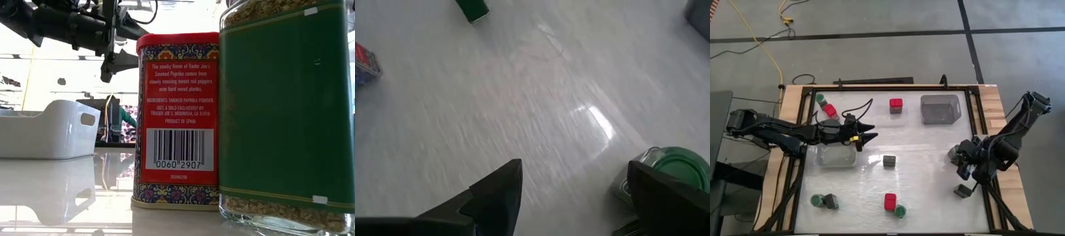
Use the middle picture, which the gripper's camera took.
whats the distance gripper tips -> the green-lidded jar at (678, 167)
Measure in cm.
The green-lidded jar at (678, 167) is 6.7 centimeters away.
